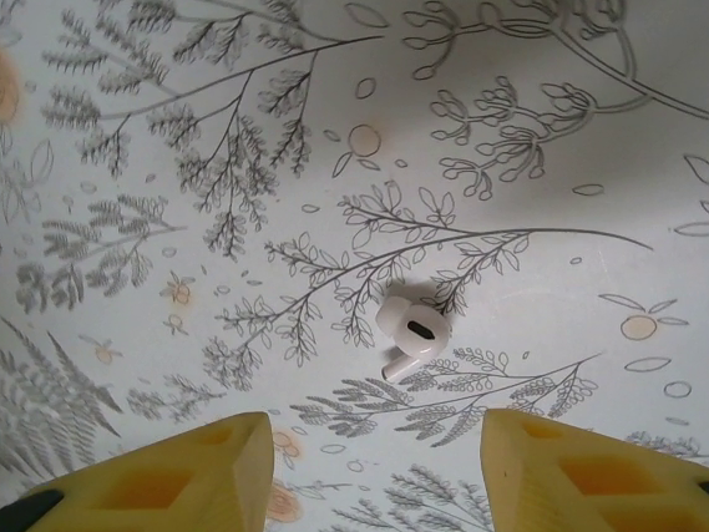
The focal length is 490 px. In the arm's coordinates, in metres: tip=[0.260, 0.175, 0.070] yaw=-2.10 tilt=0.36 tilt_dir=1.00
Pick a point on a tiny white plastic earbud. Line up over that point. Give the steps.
Tiny white plastic earbud: at (419, 330)
Where the gripper would land: (444, 288)
Offset right in the picture ≈ -0.004 m
Offset up in the picture ≈ -0.007 m
Picture right, in the arm's axes = (cos(yaw), sin(yaw)) = (cos(-2.10), sin(-2.10)) = (-0.505, -0.863)
Picture up, in the arm's axes = (-sin(yaw), cos(yaw)) = (0.863, -0.505)
Move = offset right × picture right + offset up × picture up = -0.004 × (-0.505, -0.863) + (-0.007) × (0.863, -0.505) = (-0.004, 0.007) m
New position = tip + move = (0.260, 0.175) + (-0.004, 0.007) = (0.256, 0.182) m
Distance to move = √((-0.004)² + 0.007²) = 0.008 m
Lined up already (within 0.02 m)? 0.008 < 0.02, so yes
